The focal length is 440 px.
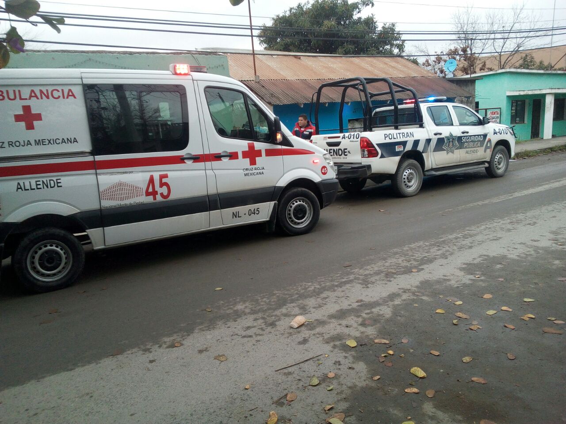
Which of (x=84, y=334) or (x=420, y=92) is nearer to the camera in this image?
(x=84, y=334)

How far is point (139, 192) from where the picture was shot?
559cm

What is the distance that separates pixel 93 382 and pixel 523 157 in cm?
1668

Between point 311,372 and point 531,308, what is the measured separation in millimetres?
2232

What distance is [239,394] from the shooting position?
304 cm

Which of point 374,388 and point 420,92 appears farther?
point 420,92

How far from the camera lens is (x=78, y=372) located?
3.44m

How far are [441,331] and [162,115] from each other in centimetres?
416

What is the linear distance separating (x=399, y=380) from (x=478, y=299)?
1.65 meters

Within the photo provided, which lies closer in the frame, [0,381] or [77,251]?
[0,381]

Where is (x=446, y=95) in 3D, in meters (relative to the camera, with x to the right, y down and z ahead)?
(7.16, -5.11, 19.44)

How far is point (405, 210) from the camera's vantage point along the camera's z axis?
28.3 feet

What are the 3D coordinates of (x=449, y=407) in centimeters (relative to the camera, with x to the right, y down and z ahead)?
(106, 124, 281)

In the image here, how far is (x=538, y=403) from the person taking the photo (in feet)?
9.20

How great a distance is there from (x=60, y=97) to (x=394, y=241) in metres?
4.72

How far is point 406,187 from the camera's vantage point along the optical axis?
32.5ft

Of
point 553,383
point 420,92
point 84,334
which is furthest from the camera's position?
point 420,92

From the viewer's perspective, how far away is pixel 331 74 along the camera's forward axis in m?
18.5

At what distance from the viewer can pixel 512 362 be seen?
3248mm

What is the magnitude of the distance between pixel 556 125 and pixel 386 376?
27.8 m

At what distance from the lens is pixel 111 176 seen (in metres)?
5.39

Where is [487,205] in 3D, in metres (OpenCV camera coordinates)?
(3.87, -0.13, 8.40)

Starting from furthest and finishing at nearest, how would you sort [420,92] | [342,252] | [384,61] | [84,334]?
[384,61] > [420,92] > [342,252] > [84,334]
